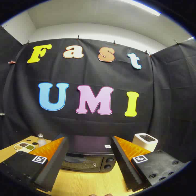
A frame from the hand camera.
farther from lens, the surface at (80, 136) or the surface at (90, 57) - the surface at (90, 57)
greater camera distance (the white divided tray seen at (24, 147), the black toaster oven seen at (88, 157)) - the white divided tray
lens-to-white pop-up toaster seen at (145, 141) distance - 0.449 m
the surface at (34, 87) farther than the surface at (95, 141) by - 0.325 m
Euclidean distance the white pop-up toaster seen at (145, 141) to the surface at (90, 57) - 1.036 m
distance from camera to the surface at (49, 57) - 0.823 m
